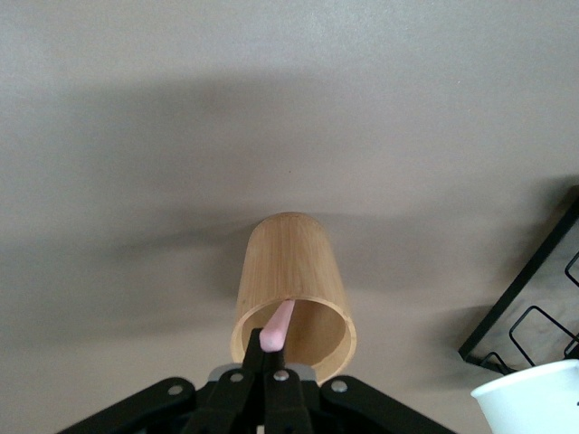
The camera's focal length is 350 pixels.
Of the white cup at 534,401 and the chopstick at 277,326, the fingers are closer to the chopstick.
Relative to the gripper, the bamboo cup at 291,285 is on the right.
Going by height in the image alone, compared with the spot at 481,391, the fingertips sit higher.
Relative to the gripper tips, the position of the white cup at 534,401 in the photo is lower.
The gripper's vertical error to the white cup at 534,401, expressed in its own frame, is 4 inches down.
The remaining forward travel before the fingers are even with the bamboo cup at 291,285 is 2 inches.
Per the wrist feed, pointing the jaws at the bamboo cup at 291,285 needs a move up.
